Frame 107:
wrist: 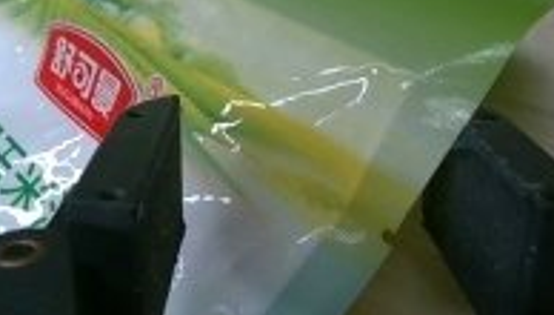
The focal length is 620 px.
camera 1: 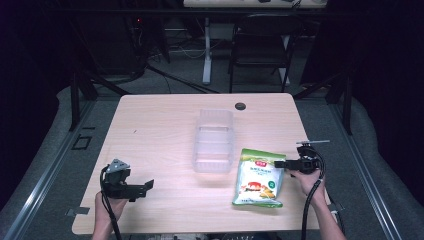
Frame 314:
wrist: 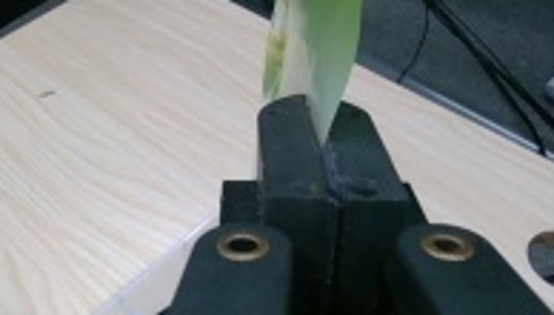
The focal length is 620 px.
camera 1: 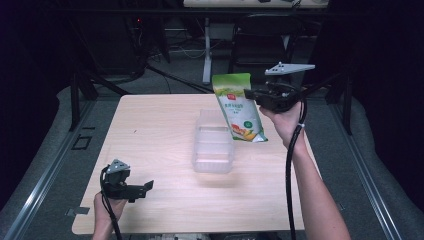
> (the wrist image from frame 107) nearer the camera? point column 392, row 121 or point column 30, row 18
Point column 392, row 121.
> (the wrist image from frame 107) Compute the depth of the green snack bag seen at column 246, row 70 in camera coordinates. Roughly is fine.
112 millimeters.
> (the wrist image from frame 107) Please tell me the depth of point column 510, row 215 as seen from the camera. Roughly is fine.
75 millimeters.
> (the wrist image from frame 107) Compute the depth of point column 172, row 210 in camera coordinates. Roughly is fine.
88 millimeters.
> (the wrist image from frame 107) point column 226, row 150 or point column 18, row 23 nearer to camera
Point column 226, row 150.
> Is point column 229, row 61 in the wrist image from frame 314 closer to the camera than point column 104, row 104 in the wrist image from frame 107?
No.
